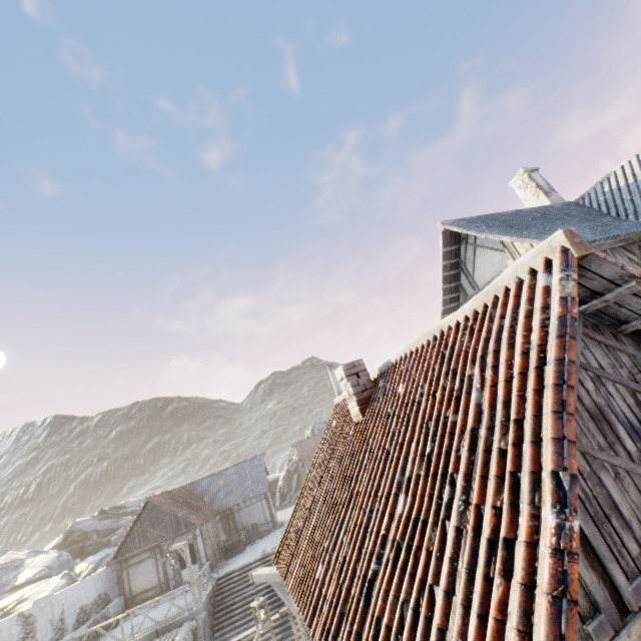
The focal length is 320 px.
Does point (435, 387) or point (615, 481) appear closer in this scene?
point (615, 481)

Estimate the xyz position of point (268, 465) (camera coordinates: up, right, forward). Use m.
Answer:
(-33.33, -11.88, 73.81)

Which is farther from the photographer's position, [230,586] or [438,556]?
[230,586]

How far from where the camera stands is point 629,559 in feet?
8.52

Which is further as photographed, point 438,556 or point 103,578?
point 103,578

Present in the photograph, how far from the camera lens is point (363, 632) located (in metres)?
3.21

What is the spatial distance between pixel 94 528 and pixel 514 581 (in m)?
46.7

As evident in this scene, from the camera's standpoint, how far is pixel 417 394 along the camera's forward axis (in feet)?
15.5

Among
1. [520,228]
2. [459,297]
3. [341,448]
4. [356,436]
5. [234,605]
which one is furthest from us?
[234,605]

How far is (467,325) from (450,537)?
2.57 meters

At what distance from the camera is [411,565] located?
2.93 metres

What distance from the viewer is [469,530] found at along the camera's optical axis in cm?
252

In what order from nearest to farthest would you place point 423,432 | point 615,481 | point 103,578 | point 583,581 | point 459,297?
point 583,581 → point 615,481 → point 423,432 → point 459,297 → point 103,578

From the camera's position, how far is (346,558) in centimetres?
426

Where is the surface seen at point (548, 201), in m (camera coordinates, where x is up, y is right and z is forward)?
(4.96, 9.53, 13.41)

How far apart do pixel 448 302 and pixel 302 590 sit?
9.54 meters

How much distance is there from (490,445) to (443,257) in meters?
9.24

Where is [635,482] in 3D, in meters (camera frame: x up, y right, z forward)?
(-1.48, 2.88, 2.93)

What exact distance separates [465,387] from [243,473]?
30239 millimetres

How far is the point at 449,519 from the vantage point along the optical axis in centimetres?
282

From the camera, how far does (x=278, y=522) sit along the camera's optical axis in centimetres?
2912

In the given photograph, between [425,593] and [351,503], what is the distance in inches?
98.4

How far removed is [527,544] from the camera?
6.59ft
